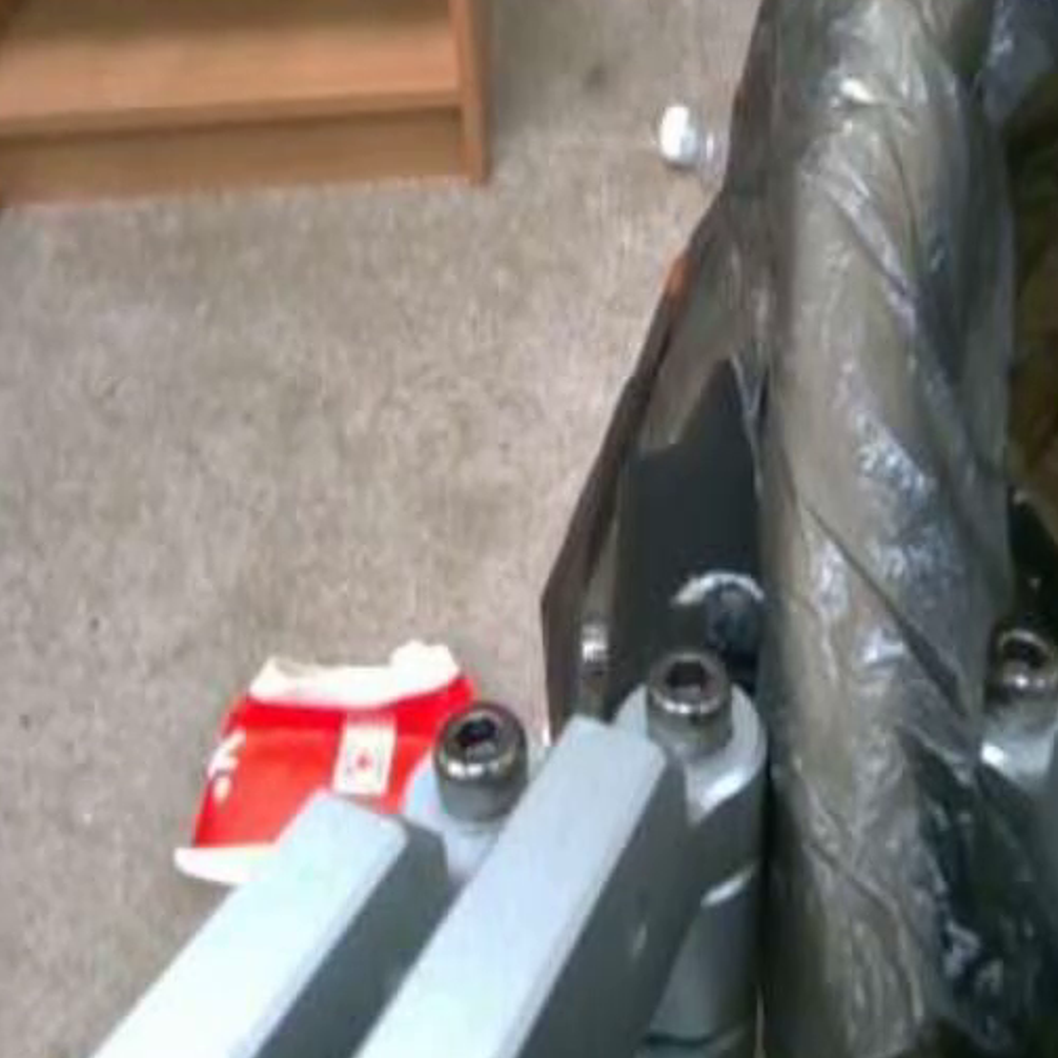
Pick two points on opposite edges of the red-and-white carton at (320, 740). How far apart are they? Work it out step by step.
Physical size ≈ 13.6 cm
Edges: (201, 794), (468, 675)
Size in pixels = √((468 − 201)² + (794 − 675)²) = 292 px
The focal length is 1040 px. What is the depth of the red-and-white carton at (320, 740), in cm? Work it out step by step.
Distance = focal length × physical size ÷ size in pixels = 1040 × 13.6 ÷ 292 = 48.4 cm
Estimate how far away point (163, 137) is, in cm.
75.7
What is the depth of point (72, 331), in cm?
70.0
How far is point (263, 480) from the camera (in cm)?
63.0
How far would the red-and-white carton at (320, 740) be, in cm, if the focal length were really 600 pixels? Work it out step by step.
Distance = focal length × physical size ÷ size in pixels = 600 × 13.6 ÷ 292 = 27.9 cm
